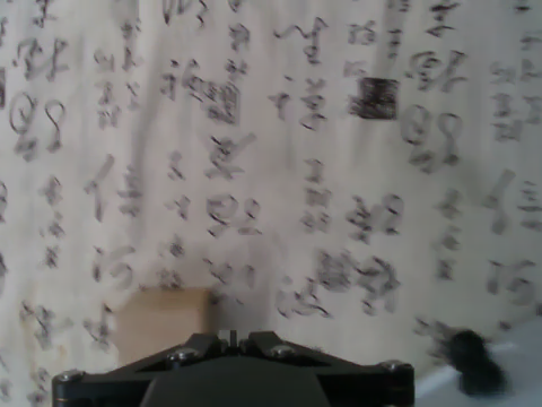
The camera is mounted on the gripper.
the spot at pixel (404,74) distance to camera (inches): 15.4
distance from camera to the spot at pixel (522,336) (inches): 15.2
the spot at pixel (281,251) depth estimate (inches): 15.5
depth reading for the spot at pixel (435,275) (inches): 15.6
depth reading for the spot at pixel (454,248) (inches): 15.6
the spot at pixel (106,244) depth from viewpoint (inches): 15.3
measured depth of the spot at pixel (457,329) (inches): 15.7
